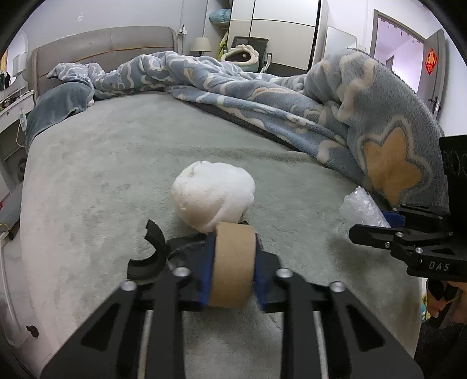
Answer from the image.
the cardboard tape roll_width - 0.021 m
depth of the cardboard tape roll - 0.096 m
